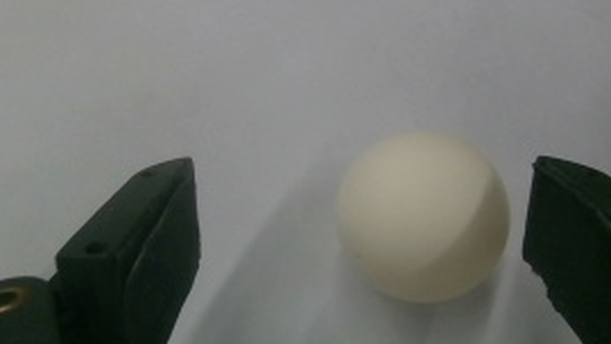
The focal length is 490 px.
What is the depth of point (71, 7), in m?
0.188
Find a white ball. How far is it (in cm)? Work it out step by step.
Position in the image: (424, 202)
Endpoints: (363, 155), (486, 278)
Apparent size = sqrt((486 - 363)^2 + (278 - 155)^2) = 174 px
True size ≈ 3.8 cm
Depth = focal length * true size / apparent size = 490 * 3.8 / 174 = 10.7 cm
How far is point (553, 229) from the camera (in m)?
0.087
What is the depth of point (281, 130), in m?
0.157
